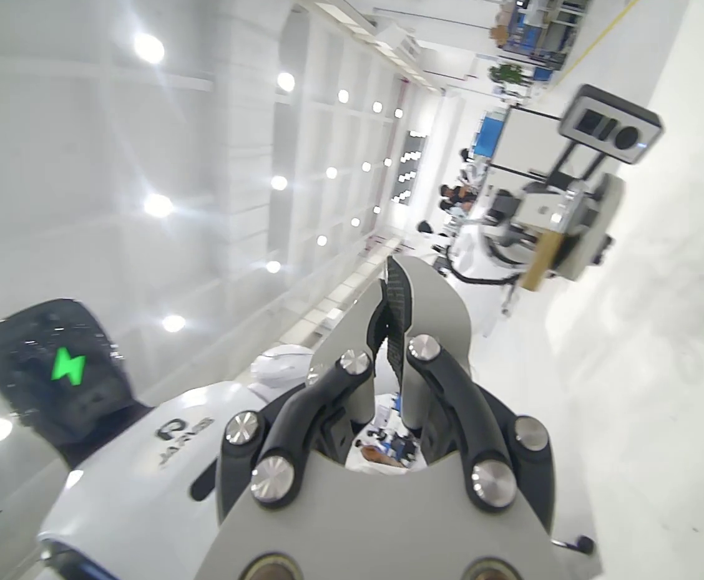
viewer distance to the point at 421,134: 21 ft
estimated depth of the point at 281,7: 11 ft
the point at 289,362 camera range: 2 ft
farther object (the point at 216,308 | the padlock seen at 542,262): the point at 216,308
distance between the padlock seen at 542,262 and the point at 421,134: 24 ft
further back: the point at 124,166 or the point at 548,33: the point at 548,33
